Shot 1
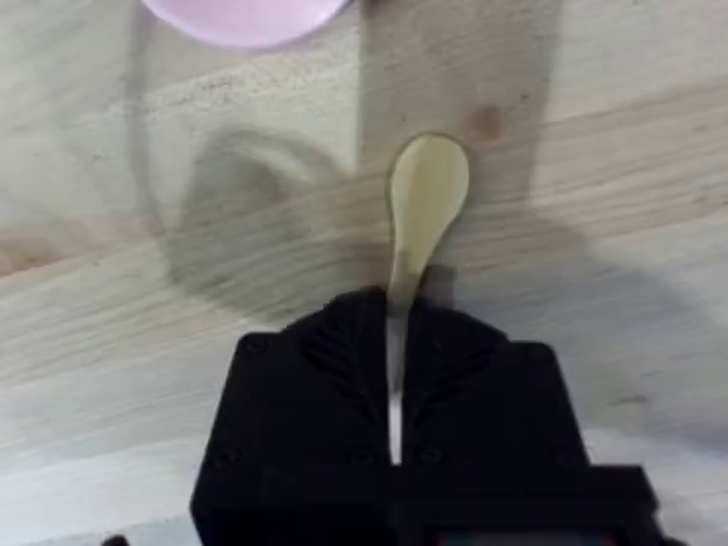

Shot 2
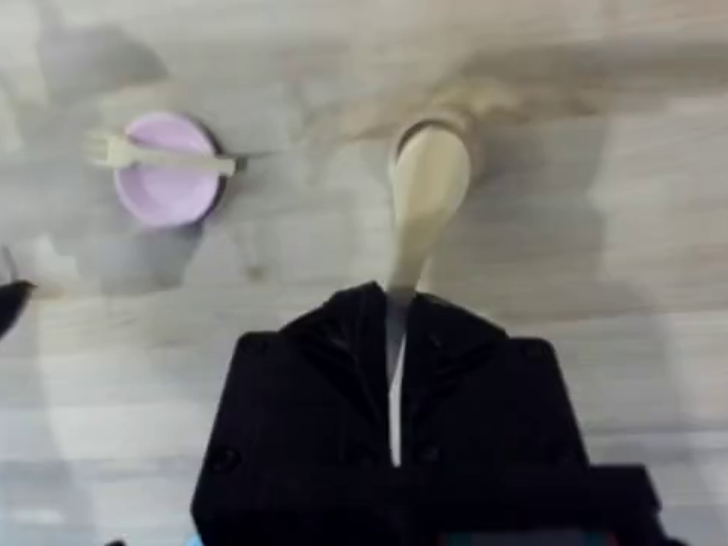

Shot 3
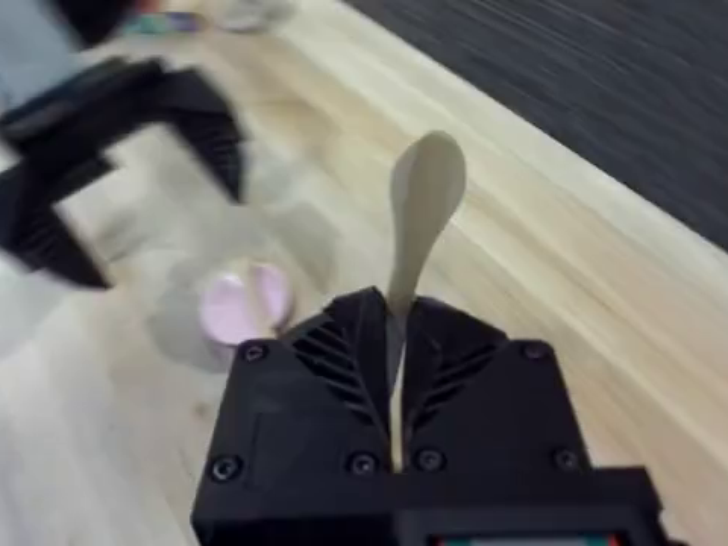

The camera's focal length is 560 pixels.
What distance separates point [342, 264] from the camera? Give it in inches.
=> Roughly 19.7 inches.
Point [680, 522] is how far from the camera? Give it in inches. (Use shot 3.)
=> It's about 13.4 inches away.
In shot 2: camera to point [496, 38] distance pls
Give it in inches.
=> Close to 13.8 inches.
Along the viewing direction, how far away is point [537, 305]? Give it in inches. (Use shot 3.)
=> 17.2 inches.
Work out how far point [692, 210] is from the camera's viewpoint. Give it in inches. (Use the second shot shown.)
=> About 13.9 inches.
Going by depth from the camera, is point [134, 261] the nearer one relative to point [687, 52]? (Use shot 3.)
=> yes
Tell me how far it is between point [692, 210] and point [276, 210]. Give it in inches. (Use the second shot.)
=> It's about 11.1 inches.
